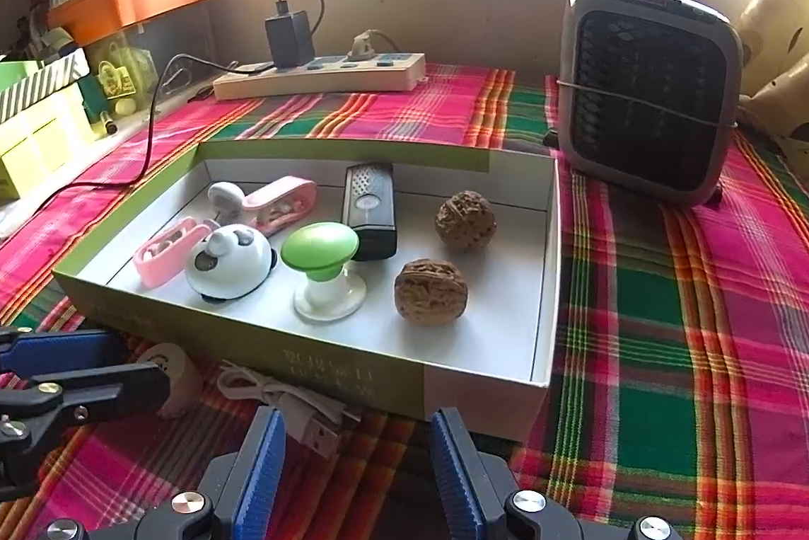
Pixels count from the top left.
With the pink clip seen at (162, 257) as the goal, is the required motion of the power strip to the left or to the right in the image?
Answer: left
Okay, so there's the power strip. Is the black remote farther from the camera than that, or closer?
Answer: closer
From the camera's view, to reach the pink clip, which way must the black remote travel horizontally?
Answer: left
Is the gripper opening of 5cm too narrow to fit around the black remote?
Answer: No.
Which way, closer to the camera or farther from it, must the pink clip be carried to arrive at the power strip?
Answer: farther
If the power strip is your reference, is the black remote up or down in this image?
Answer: down
